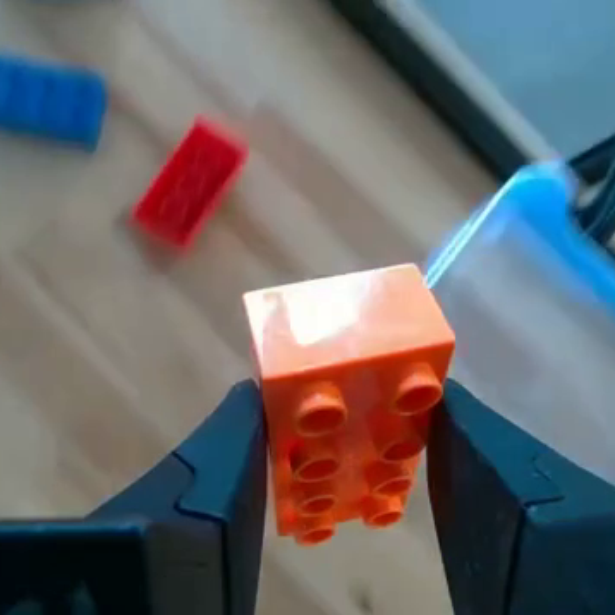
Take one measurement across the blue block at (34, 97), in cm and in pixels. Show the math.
True size ≈ 3.6 cm
Endpoints: (27, 133), (42, 63)
Apparent size = √((42 − 27)² + (133 − 63)²) = 72 px
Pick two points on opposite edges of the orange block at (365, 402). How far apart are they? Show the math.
True size ≈ 2.9 cm
Endpoints: (266, 417), (440, 392)
Apparent size = √((440 − 266)² + (417 − 392)²) = 176 px
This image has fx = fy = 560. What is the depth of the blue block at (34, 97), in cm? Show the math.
Depth = focal length × true size / apparent size = 560 × 3.6 / 72 = 28.0 cm
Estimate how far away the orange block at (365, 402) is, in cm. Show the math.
Depth = focal length × true size / apparent size = 560 × 2.9 / 176 = 9.2 cm
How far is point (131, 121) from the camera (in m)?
0.307
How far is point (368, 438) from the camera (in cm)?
9.7
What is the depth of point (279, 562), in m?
0.295
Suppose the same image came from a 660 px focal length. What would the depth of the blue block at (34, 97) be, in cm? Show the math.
Depth = focal length × true size / apparent size = 660 × 3.6 / 72 = 33.0 cm
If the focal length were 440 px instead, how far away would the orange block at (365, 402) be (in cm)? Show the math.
Depth = focal length × true size / apparent size = 440 × 2.9 / 176 = 7.2 cm
